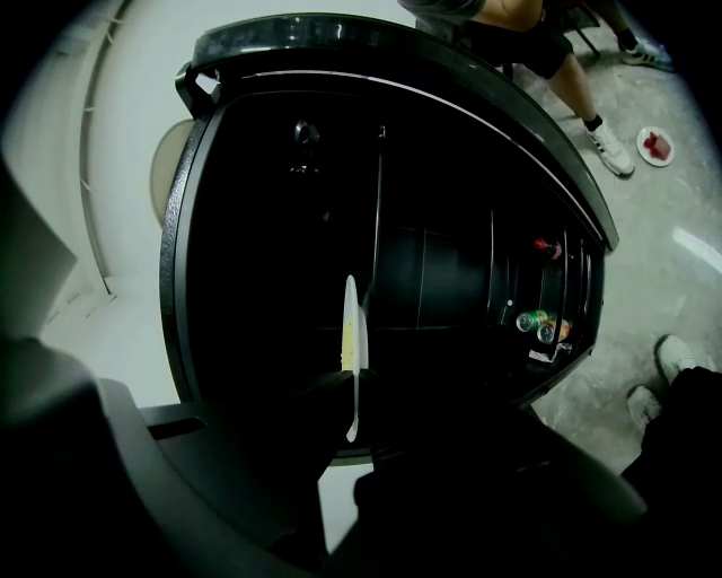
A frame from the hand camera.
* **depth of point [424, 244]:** 0.436 metres
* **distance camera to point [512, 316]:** 0.497 metres
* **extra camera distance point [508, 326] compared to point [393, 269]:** 0.071 metres
